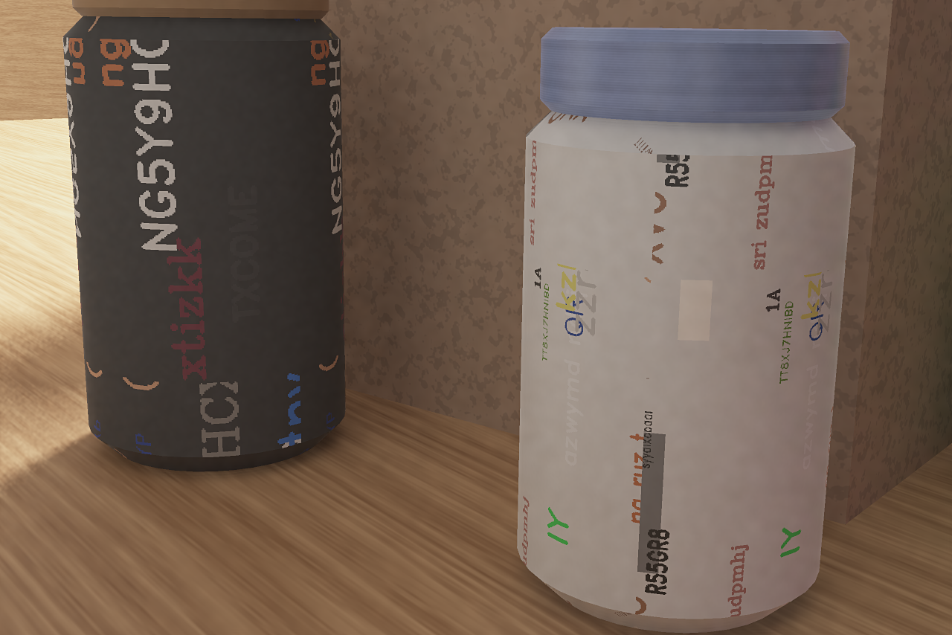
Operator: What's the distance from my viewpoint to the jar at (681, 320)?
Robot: 0.207m
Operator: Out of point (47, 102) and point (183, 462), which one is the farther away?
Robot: Point (47, 102)
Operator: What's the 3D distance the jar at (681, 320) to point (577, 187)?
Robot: 0.029m
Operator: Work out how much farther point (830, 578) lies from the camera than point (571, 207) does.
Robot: 0.038m
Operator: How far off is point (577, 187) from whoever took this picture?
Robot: 0.211m
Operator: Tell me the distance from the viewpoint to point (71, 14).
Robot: 3.211m
